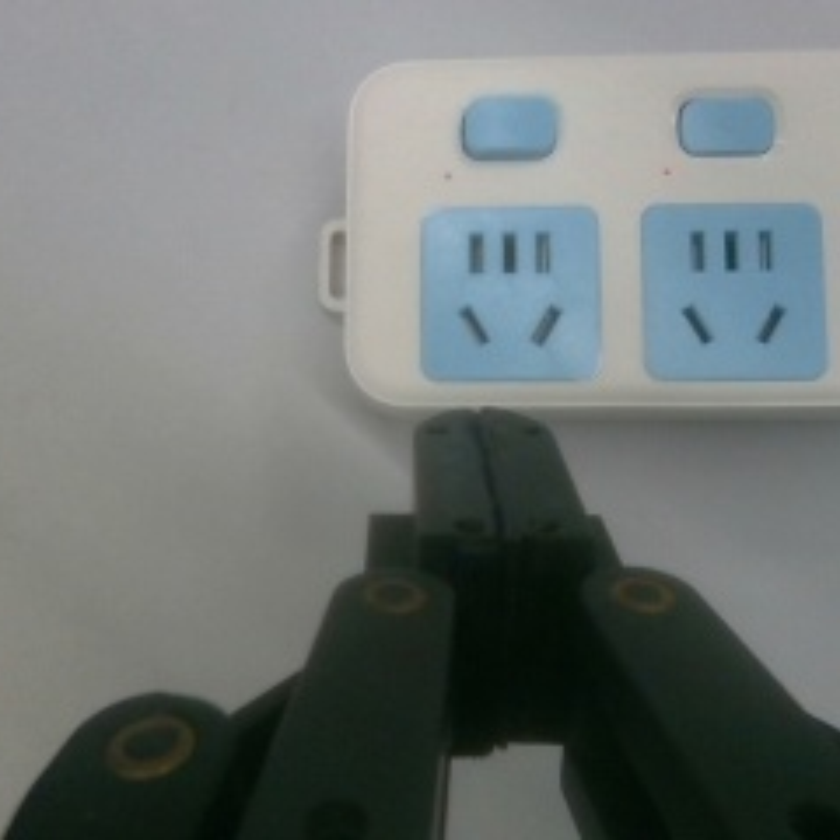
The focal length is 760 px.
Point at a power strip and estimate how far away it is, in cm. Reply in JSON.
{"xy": [736, 225], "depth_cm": 14.5}
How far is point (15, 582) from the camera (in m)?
0.178
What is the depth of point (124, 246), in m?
0.183
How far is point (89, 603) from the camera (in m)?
0.176
